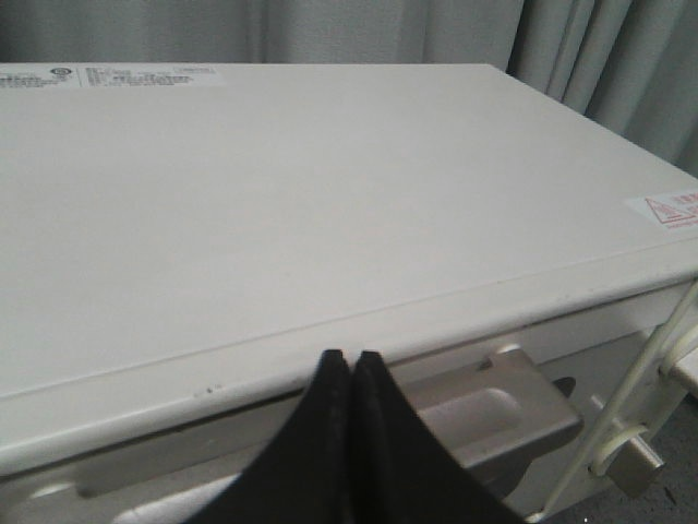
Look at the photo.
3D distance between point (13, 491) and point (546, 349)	0.131 m.
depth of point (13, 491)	0.091 m.
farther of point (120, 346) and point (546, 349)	Point (546, 349).
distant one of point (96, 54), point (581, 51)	Point (581, 51).
